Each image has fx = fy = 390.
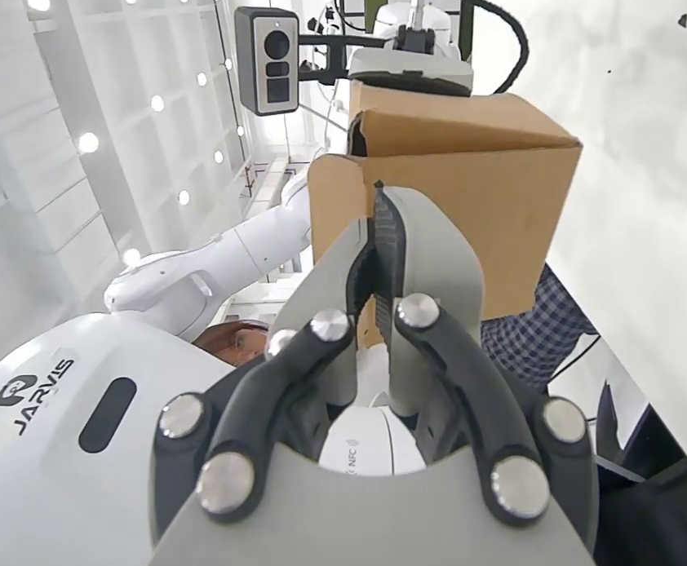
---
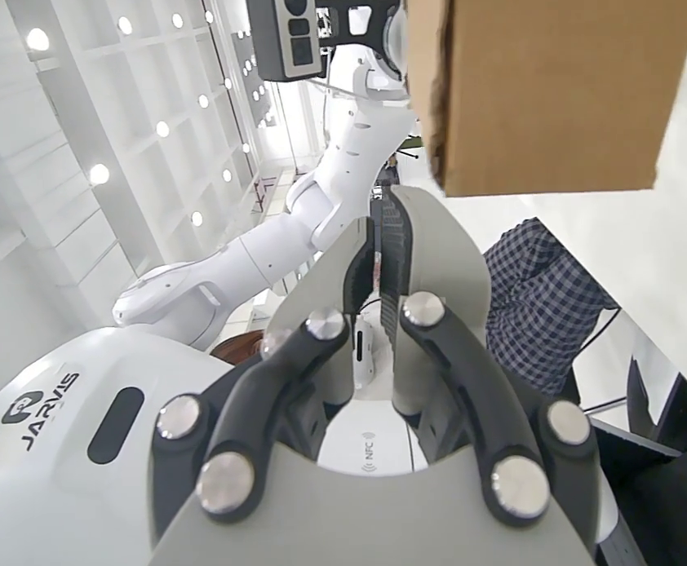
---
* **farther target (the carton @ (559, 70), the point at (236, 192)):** The point at (236, 192).
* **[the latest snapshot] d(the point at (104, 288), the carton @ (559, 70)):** 199.7 in.
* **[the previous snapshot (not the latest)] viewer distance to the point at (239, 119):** 257.7 in.
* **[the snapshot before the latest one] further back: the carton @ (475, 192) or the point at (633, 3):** The point at (633, 3).
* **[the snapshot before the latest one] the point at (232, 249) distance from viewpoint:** 22.8 in.
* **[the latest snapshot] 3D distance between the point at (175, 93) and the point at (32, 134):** 83.8 in.
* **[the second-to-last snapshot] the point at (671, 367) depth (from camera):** 10.0 in.
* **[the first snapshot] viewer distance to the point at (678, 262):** 9.1 in.
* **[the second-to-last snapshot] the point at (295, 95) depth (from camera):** 10.3 in.
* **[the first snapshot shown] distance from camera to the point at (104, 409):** 14.7 in.
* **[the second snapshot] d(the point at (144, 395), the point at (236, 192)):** 263.1 in.
